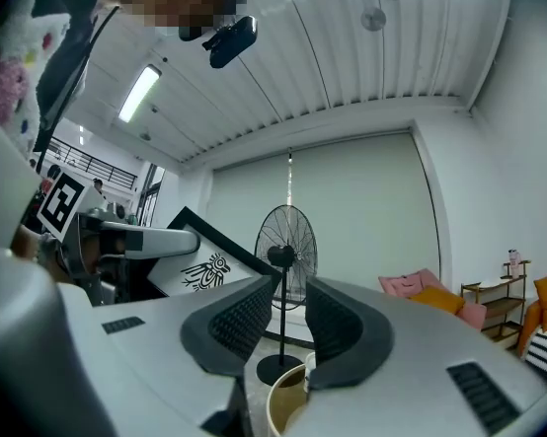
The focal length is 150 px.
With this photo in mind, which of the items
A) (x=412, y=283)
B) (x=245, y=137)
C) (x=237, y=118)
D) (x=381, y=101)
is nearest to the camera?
(x=412, y=283)

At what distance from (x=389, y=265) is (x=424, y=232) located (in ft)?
1.73

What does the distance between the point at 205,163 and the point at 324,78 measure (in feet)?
8.52

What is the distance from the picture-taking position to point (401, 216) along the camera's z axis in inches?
50.93

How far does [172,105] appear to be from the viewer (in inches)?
65.61

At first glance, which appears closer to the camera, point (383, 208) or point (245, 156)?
point (383, 208)

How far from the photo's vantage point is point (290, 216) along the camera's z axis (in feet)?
3.79

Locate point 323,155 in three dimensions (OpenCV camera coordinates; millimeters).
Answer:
(685, -876, 1887)

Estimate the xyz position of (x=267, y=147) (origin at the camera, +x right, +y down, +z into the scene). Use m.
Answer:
(-0.116, -1.137, 2.243)

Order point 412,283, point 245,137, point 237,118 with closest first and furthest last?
point 412,283, point 237,118, point 245,137

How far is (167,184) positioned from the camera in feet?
12.07

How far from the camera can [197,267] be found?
170 mm

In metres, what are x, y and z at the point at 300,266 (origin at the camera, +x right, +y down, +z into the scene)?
(0.206, 0.379, 1.128)

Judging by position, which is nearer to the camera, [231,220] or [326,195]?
[326,195]

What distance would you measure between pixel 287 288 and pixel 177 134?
120.19 inches

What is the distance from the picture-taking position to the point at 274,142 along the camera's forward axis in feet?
6.93

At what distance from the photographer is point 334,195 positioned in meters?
1.72

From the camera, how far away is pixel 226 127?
86.46 inches

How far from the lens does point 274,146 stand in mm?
2193

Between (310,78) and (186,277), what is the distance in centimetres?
209.1

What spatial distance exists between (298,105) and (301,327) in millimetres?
2729

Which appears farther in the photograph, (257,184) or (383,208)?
(257,184)

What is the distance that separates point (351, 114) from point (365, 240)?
1.56 metres
